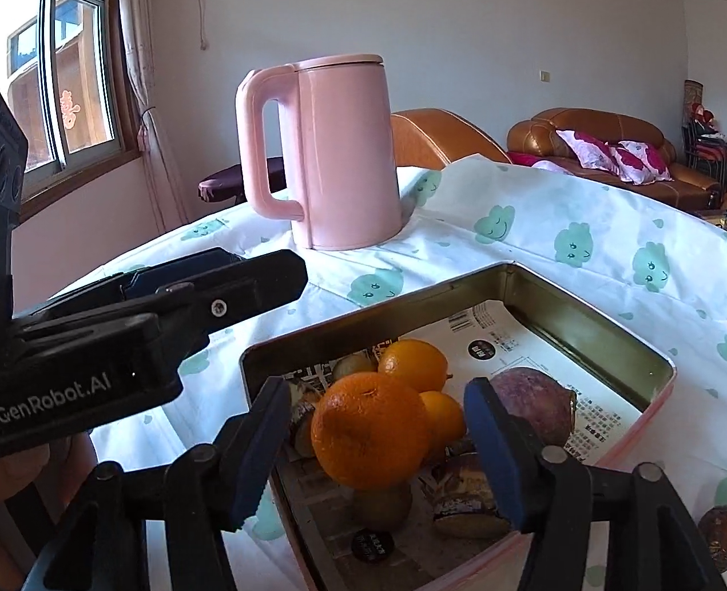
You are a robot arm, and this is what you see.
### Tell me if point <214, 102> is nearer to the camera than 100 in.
yes

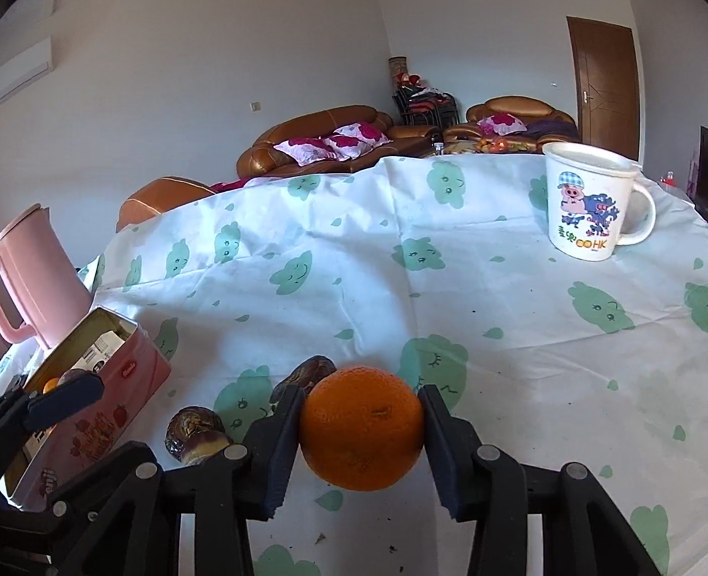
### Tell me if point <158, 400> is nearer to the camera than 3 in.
no

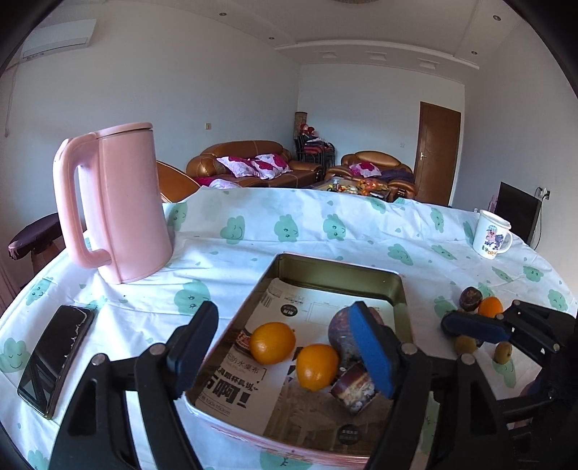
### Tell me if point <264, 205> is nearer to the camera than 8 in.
no

